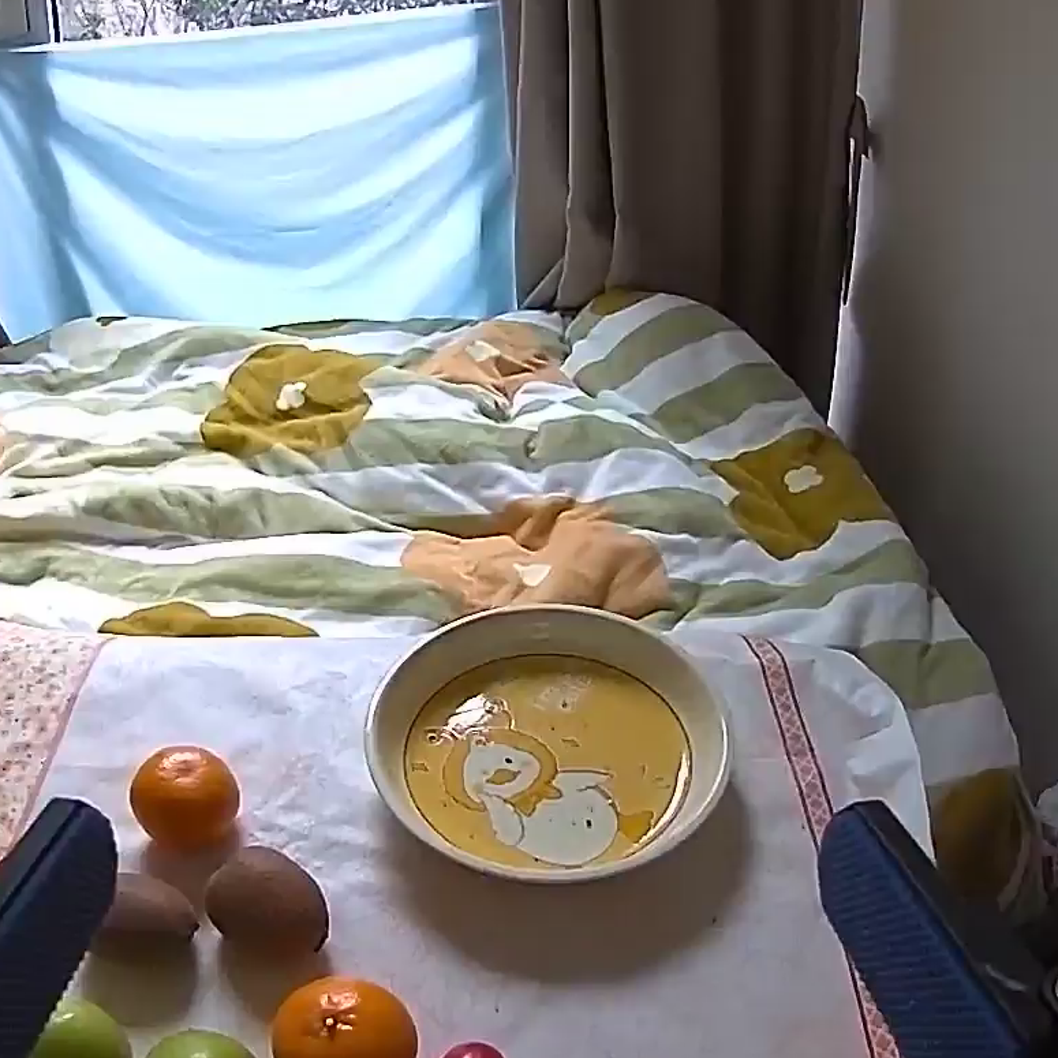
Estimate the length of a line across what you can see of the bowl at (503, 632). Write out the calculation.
Actual size: about 19.5 cm
Edge pixels: (365, 744), (726, 744)
Size in pixels = 726 - 365 = 361 px
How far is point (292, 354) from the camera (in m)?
1.18
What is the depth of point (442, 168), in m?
1.47
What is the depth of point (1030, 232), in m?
0.80
